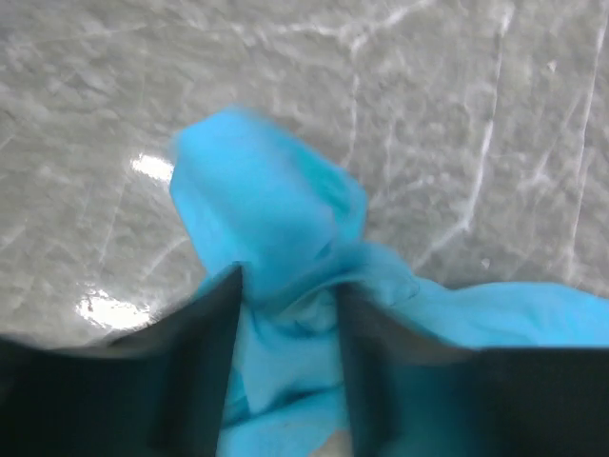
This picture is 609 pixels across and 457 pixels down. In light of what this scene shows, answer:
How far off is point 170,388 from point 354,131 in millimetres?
273

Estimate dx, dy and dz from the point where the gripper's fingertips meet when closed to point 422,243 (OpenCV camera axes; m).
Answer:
(0.110, -0.007, 0.177)

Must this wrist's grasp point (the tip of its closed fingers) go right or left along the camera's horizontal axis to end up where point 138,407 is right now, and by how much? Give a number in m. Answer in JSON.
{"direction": "left", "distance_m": 0.023}

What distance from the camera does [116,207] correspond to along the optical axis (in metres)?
0.29

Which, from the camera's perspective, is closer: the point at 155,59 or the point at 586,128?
the point at 155,59

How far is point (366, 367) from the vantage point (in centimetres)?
9.6

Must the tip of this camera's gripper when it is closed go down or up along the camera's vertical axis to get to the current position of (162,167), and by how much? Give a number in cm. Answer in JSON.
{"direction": "up", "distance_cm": 6.8}

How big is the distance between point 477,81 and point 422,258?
0.549ft

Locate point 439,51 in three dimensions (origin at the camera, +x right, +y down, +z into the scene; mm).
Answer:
(120, -158, 327)

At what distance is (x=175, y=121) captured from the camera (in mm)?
293

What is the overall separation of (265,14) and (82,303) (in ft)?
0.89

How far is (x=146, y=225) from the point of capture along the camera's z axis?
11.44 inches

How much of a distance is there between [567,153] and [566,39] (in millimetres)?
107

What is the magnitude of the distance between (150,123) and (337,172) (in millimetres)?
154

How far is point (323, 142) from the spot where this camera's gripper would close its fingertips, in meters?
0.19

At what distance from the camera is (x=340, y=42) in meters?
0.31

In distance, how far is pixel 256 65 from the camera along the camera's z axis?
302 millimetres

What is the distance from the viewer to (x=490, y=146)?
13.21 inches

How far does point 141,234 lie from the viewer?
0.29 meters

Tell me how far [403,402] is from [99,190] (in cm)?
28.9

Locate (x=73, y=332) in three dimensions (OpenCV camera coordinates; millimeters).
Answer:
(-176, 78, 283)

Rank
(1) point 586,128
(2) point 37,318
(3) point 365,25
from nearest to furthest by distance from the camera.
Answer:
1. (2) point 37,318
2. (3) point 365,25
3. (1) point 586,128

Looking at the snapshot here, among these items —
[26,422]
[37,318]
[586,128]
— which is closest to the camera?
[26,422]

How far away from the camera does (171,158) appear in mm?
293

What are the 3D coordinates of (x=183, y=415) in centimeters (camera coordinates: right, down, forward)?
(-2.9, 4.4, 8.9)

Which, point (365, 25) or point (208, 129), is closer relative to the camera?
point (208, 129)
